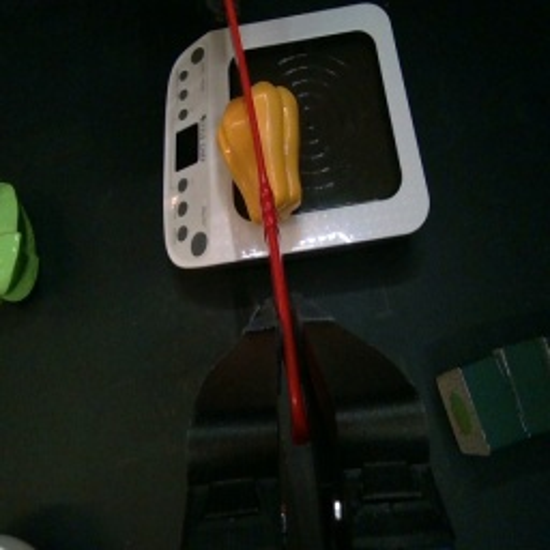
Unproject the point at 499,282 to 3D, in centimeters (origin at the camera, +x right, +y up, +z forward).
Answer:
(15.4, -0.4, 22.8)

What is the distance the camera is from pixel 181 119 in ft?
0.86

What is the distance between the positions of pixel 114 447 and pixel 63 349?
0.07m

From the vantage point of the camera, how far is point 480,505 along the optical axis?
195 millimetres

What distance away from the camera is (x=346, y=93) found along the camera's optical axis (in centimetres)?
24.4

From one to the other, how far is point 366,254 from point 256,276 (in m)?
0.08

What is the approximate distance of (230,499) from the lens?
6.6 cm

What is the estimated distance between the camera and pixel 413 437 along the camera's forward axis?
0.232ft

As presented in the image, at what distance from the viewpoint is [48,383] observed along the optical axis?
240mm

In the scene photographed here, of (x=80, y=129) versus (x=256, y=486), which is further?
(x=80, y=129)

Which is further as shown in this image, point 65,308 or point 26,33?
point 26,33

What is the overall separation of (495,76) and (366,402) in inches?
11.44

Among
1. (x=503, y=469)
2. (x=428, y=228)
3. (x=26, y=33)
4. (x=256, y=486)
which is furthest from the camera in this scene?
(x=26, y=33)

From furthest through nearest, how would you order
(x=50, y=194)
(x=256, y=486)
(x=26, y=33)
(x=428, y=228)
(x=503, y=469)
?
1. (x=26, y=33)
2. (x=50, y=194)
3. (x=428, y=228)
4. (x=503, y=469)
5. (x=256, y=486)

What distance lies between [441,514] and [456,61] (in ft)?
0.98

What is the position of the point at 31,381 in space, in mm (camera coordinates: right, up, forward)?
(-175, -57, 241)

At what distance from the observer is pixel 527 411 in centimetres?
17.3

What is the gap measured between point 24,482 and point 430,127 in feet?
1.15

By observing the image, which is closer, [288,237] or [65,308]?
[288,237]

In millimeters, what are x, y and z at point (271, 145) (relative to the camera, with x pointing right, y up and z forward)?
(-1, 57, 196)

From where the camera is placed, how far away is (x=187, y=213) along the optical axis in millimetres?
238

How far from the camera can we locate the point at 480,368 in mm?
182

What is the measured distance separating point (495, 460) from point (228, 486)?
7.91 inches
